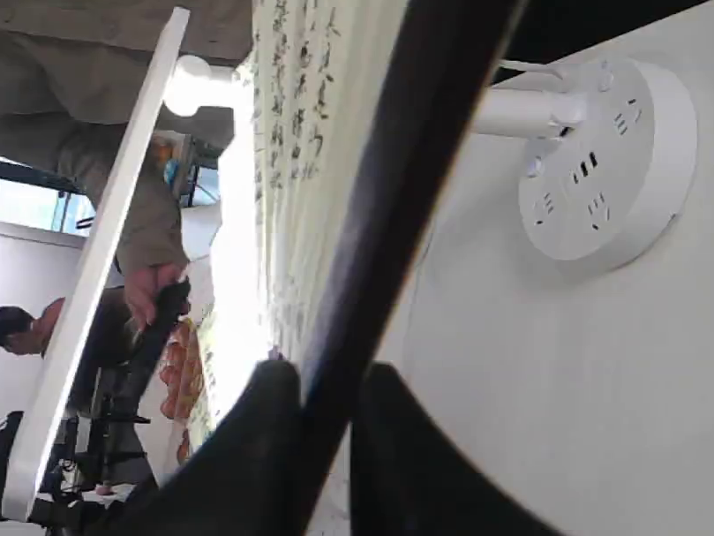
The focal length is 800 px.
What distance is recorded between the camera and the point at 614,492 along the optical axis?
1.679ft

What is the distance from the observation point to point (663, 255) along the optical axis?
0.506m

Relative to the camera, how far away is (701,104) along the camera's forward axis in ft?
1.630

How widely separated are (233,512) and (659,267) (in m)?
0.477

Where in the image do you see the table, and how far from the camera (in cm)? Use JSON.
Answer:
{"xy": [632, 410], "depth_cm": 51.0}

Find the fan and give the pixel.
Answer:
[297,126]

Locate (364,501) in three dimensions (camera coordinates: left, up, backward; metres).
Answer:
(-0.001, -0.023, -0.080)

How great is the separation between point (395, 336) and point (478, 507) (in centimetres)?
76.8

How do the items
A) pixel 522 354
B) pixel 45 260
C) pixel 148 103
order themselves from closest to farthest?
pixel 148 103 < pixel 522 354 < pixel 45 260

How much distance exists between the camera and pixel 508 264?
2.185 feet

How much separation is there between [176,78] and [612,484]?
359 mm

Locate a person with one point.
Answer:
(14, 49)

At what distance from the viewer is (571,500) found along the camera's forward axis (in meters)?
0.549

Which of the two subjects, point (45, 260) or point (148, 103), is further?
point (45, 260)

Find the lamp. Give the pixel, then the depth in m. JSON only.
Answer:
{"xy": [597, 172], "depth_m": 0.528}

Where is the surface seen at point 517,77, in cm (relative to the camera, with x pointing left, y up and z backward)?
(-12.3, 14.6, -61.1)

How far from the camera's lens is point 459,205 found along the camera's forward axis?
76.2 cm

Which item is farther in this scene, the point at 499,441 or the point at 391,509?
the point at 499,441

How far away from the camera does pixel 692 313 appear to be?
1.565 feet

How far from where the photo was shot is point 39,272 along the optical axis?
3.637 meters

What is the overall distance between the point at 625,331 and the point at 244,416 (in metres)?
0.469
